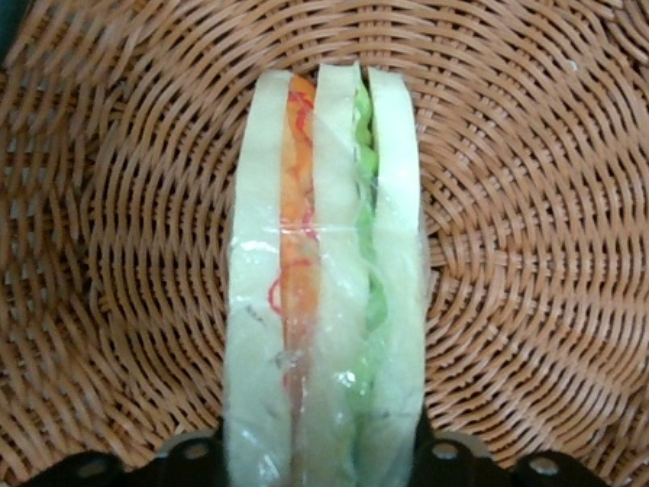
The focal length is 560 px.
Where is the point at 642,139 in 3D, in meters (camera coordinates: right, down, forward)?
(0.110, -0.036, 0.184)

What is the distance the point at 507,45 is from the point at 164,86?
11.8 cm

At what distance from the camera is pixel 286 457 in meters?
0.121

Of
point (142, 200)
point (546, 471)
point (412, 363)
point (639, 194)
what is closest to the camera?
point (546, 471)

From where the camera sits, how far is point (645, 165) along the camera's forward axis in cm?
18.4

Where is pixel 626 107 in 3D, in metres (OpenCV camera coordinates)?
(0.103, -0.046, 0.181)

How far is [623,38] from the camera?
17.6 centimetres

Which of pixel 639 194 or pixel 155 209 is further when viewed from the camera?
pixel 155 209

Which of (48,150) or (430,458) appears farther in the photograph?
(48,150)

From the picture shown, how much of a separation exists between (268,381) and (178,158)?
10.4cm

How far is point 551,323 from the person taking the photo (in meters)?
0.193

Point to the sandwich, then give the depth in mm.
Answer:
(326, 290), 133 mm

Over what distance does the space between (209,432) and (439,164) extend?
114 mm

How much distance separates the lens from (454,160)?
0.192 meters

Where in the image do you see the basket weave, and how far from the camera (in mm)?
(604,234), 187 mm

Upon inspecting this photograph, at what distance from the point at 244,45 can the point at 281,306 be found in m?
0.103

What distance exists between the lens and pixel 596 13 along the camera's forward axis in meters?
0.177

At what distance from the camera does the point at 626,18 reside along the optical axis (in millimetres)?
172

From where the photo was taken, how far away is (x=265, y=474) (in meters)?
0.120
